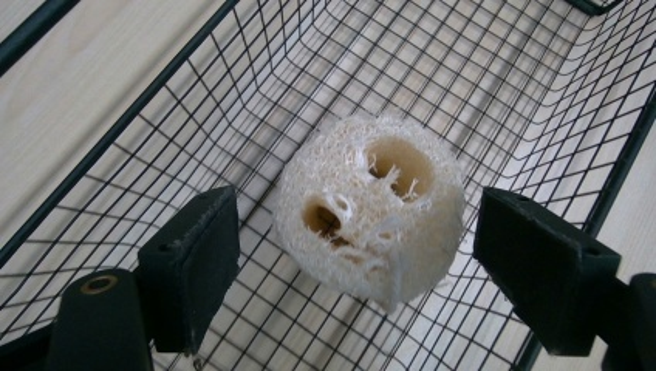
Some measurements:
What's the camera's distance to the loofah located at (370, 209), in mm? 102 millimetres
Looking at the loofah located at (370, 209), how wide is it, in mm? 59 millimetres
